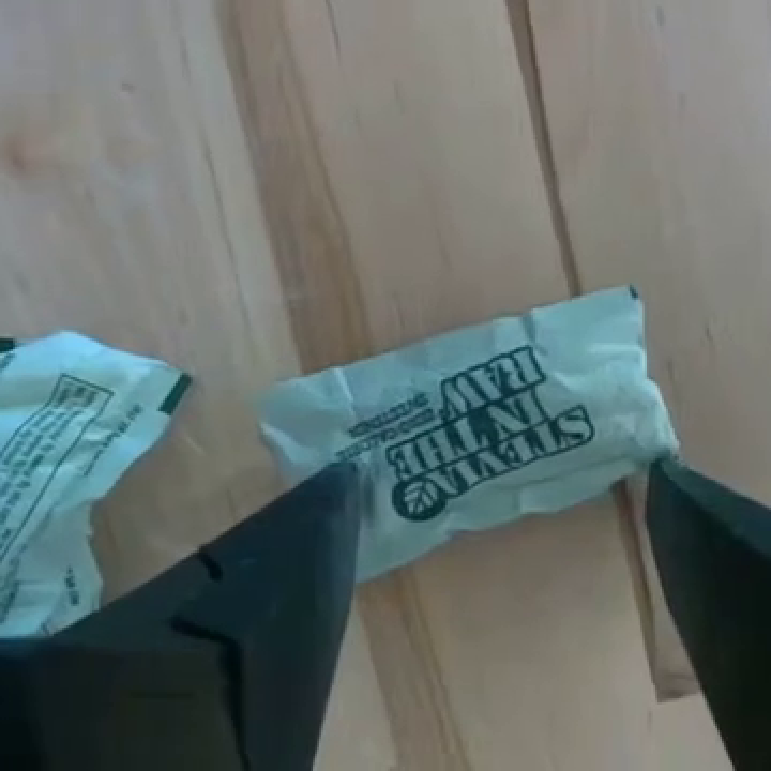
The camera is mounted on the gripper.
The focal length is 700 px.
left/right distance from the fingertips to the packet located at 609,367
right: 1.2 centimeters
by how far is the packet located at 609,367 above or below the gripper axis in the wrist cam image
up: 2.2 centimeters
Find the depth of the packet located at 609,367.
10.1 centimeters
